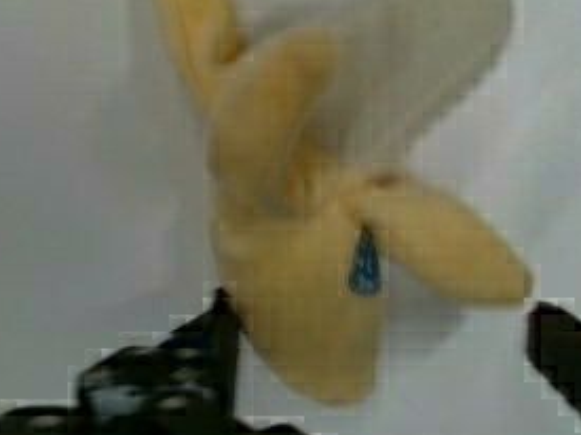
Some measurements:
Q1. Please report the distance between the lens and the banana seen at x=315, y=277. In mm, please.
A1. 172

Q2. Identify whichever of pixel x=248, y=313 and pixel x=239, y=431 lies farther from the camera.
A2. pixel x=248, y=313

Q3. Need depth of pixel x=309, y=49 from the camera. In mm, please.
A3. 162

